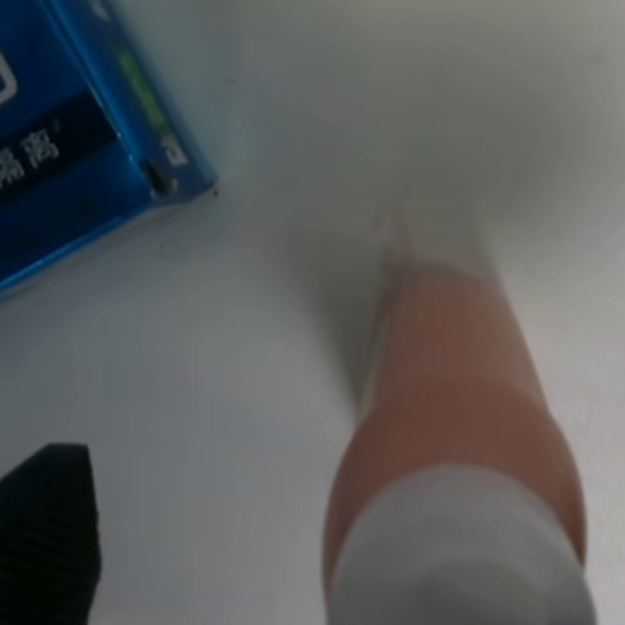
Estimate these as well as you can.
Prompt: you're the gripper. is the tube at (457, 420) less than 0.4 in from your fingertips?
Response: No

